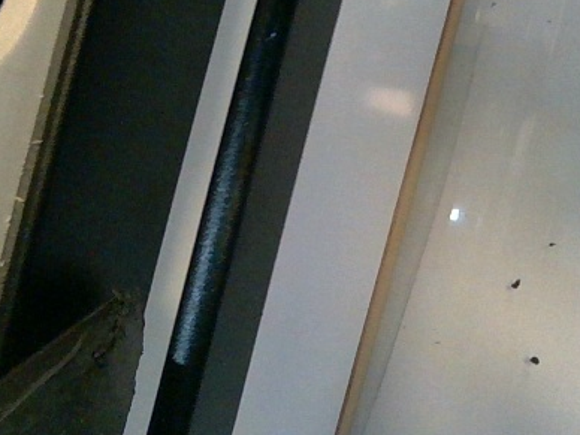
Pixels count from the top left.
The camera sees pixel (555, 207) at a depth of 9 inches.
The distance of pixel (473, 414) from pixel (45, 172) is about 8 inches.
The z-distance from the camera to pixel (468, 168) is 10 inches.
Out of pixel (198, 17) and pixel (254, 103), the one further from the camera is pixel (198, 17).
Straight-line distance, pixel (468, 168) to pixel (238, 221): 7 inches.
